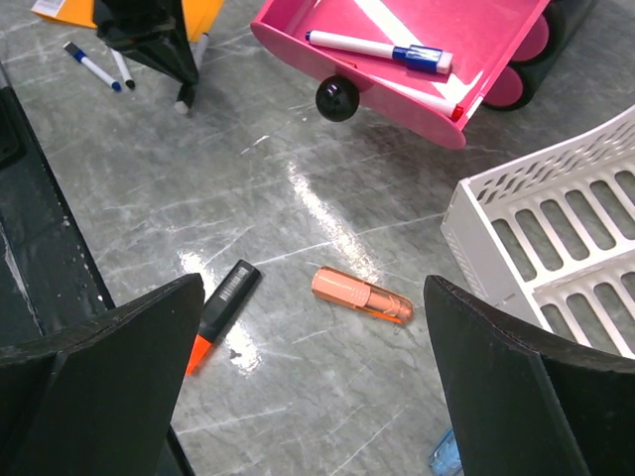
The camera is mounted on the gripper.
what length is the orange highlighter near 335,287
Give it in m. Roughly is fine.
About 0.08 metres.
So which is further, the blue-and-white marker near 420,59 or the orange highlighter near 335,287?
The orange highlighter.
